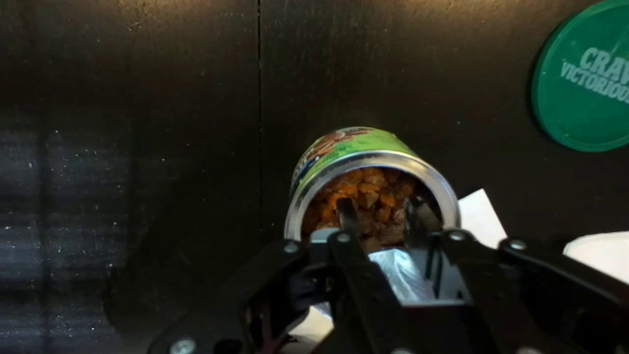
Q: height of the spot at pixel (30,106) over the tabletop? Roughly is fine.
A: approx. 0 centimetres
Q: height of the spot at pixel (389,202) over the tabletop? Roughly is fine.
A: approx. 5 centimetres
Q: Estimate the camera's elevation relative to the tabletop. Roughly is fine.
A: approx. 22 centimetres
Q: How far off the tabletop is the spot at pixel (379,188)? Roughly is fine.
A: approx. 5 centimetres
